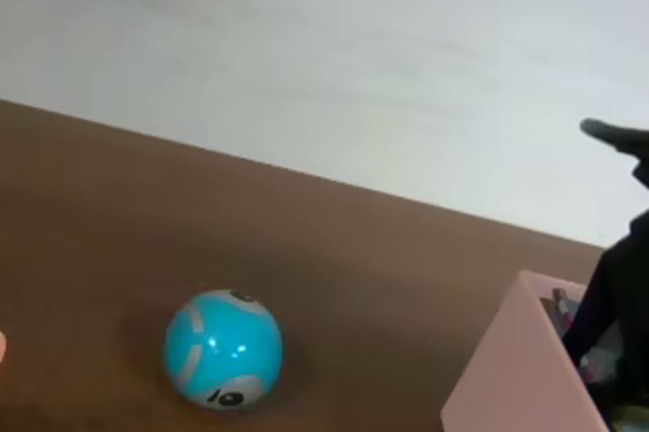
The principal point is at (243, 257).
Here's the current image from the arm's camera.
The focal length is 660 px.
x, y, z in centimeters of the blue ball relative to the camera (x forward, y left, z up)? (31.0, 0.9, -4.5)
